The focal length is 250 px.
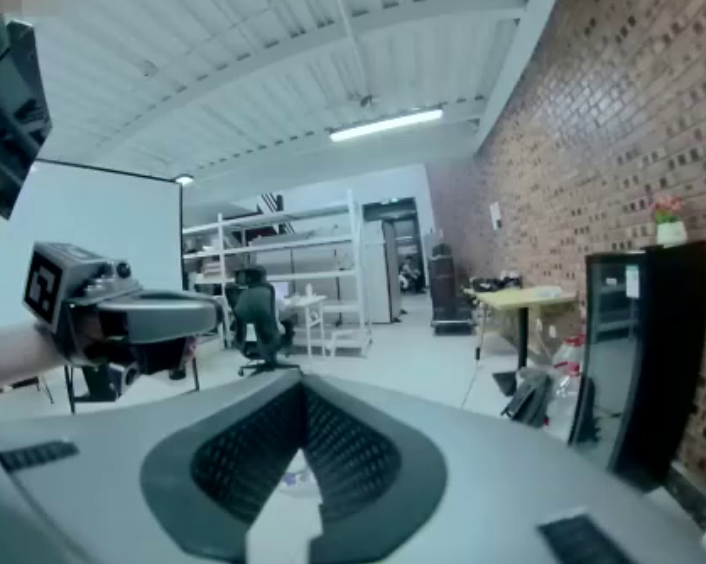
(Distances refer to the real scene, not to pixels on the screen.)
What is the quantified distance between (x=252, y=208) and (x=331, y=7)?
4162 mm

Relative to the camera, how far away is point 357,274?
292.9cm

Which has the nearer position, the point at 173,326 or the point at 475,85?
the point at 173,326

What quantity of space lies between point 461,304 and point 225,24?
409.4cm

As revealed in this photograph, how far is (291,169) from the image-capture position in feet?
11.885

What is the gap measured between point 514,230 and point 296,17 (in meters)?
2.841

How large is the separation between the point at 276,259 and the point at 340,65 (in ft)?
12.214

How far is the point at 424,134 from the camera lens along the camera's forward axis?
3157 millimetres

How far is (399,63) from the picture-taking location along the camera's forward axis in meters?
1.868

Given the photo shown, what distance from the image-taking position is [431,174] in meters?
6.075

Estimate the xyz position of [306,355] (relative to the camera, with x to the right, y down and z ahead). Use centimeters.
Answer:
(-55.8, 92.9, 315.1)

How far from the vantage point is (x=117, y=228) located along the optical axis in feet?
3.099

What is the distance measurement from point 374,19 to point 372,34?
4.81 inches

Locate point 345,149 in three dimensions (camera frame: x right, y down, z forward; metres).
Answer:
(-0.060, -1.920, 3.406)

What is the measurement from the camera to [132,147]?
2259mm

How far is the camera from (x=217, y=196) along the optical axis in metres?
3.947

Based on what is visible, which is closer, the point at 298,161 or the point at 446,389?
the point at 446,389

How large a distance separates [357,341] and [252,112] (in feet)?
9.656

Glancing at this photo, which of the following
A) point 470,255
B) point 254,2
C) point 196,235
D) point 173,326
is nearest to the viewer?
point 173,326

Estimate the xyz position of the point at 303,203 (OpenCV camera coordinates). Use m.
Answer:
(-1.171, -1.883, 5.825)

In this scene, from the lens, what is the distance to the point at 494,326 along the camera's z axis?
9.034ft

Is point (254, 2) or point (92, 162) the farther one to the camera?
point (92, 162)

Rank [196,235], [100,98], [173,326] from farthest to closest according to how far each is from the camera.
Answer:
[196,235]
[100,98]
[173,326]
